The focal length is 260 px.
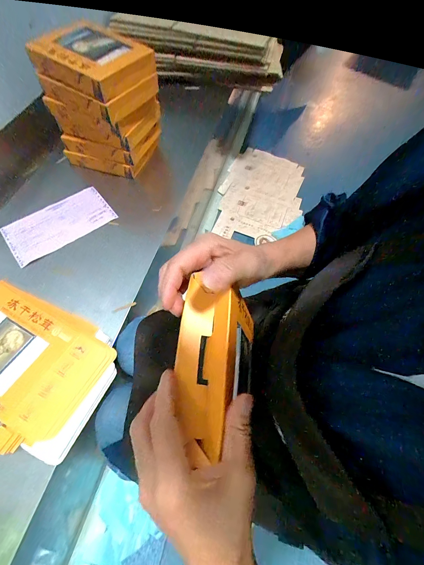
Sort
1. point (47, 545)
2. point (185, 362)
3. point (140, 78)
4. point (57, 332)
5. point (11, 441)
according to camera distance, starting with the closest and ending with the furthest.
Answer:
point (185, 362) → point (11, 441) → point (57, 332) → point (140, 78) → point (47, 545)

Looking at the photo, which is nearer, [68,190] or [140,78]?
[140,78]

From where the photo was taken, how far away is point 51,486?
69.8cm

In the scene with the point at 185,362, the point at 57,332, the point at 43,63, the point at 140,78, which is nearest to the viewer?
the point at 185,362

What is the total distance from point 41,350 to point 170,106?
1016mm

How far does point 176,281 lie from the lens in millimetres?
230

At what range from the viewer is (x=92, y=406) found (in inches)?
16.59

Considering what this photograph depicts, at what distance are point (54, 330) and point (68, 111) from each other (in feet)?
1.574

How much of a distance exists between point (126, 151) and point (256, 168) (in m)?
0.790

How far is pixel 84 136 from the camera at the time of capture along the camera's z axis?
0.618 meters

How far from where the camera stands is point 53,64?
492 mm

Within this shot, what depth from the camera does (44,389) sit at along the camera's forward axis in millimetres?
409

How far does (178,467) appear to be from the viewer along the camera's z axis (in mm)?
174

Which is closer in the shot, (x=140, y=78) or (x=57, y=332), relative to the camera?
(x=57, y=332)

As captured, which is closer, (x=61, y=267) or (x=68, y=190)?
(x=61, y=267)

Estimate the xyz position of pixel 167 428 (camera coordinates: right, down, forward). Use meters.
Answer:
(-0.032, 0.108, 0.190)

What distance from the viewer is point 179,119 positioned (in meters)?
1.078

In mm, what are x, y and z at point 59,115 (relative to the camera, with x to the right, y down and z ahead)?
(-350, -384, 593)

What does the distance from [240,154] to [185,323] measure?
1107mm

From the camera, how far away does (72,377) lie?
0.425 metres

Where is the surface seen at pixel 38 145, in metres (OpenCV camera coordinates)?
(-0.450, -0.357, 0.670)

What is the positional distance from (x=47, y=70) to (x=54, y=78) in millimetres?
17

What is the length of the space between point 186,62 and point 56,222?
0.656 m
